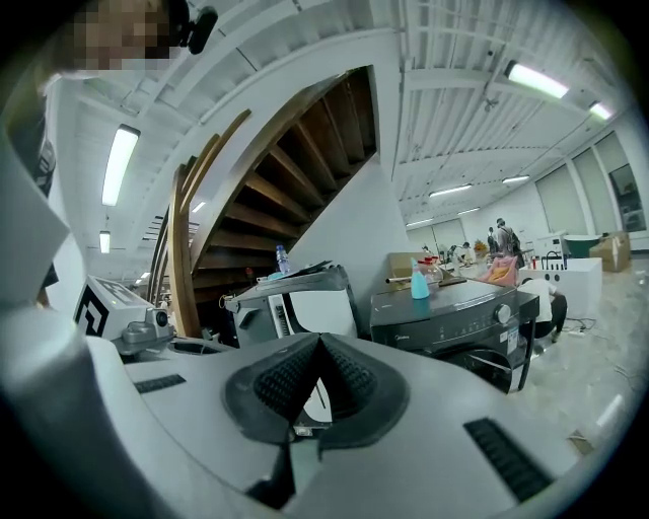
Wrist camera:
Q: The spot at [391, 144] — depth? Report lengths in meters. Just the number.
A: 1.56
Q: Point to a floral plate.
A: Not in view
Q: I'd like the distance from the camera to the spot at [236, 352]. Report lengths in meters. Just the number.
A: 0.07
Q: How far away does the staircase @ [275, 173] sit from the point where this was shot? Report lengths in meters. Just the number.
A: 1.19
